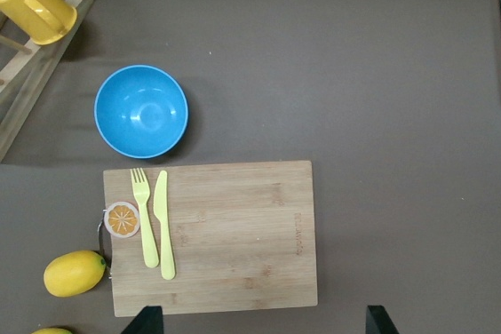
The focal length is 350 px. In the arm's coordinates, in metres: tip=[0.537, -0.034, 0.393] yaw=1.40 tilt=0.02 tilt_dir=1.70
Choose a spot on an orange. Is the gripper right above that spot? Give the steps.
Orange: at (121, 215)
Where the gripper would land: (276, 202)
Error right in the picture: about -0.243 m
Error up in the picture: about -0.014 m
Picture right, in the arm's axes = (cos(yaw), sin(yaw)) = (cos(1.40), sin(1.40)) = (0.170, 0.985)
Picture up, in the arm's axes = (-sin(yaw), cos(yaw)) = (-0.985, 0.170)
Move = error right * picture right + error up * picture up = -0.243 * (0.170, 0.985) + (-0.014) * (-0.985, 0.170) = (-0.028, -0.242) m
Goal = tip + move = (0.537, -0.034) + (-0.028, -0.242) = (0.509, -0.276) m
Distance to move = sqrt((-0.028)^2 + (-0.242)^2) = 0.244 m
Lined up (within 0.02 m)? 0.244 >= 0.02, so no
